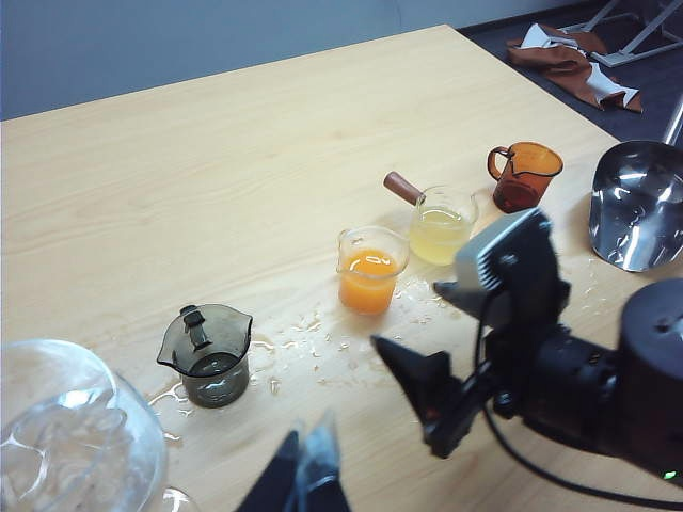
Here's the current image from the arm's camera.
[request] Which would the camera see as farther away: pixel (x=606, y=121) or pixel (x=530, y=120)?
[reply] pixel (x=606, y=121)
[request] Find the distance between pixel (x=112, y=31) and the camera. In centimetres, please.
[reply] 154.4
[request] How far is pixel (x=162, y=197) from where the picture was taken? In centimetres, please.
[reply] 51.0
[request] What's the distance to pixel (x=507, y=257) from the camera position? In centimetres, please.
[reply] 26.5
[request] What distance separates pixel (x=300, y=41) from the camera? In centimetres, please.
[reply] 198.6
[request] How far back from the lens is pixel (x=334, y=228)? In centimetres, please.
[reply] 50.7
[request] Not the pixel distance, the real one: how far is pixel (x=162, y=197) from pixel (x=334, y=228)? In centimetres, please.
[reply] 18.3
